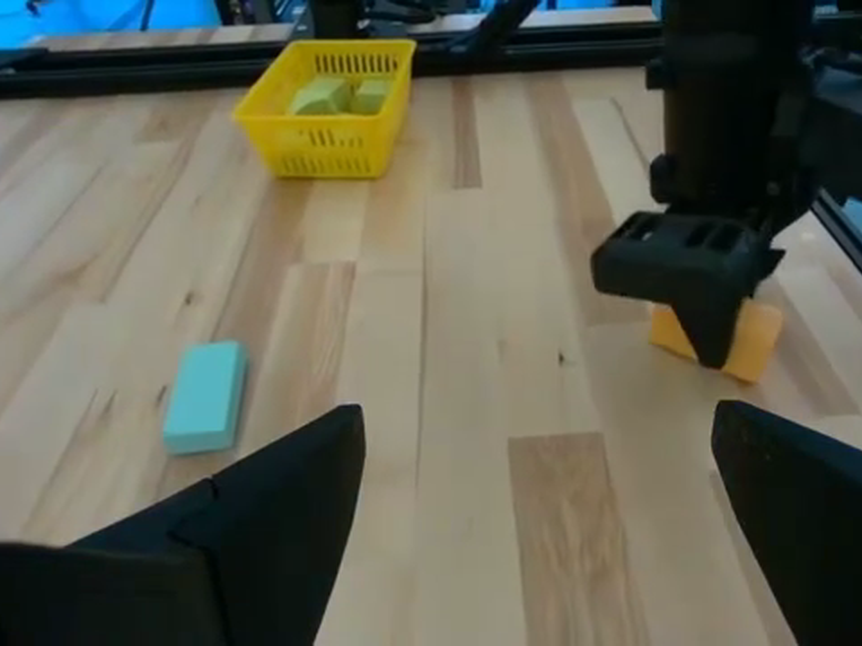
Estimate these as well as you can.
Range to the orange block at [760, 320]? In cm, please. 29.5 centimetres
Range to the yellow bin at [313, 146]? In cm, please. 43.3 centimetres
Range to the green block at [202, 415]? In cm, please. 27.7 centimetres
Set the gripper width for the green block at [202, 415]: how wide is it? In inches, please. 1.3 inches
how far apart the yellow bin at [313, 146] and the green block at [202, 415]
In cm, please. 23.6 centimetres
